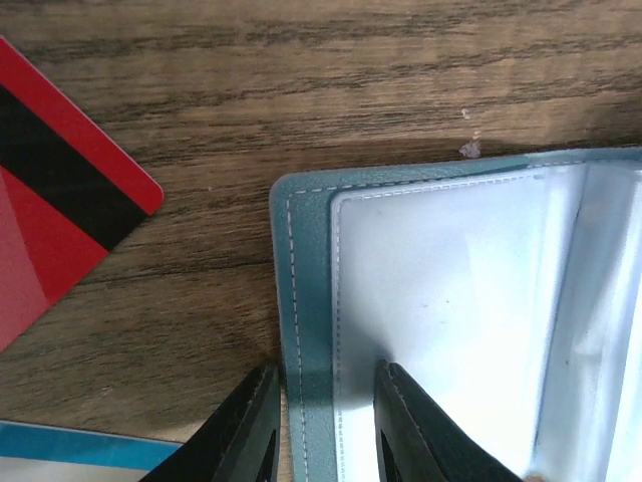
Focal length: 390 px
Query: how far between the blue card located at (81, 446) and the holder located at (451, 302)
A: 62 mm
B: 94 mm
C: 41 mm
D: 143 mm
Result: B
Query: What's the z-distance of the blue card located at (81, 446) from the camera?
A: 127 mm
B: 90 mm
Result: B
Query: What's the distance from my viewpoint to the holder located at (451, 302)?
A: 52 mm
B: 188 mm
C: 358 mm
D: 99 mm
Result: D
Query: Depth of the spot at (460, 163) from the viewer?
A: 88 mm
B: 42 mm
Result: A
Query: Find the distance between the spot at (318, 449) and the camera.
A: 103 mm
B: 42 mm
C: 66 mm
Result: A
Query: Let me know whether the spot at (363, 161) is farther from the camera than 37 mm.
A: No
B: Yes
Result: B
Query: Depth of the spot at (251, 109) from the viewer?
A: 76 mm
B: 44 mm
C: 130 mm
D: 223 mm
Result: A
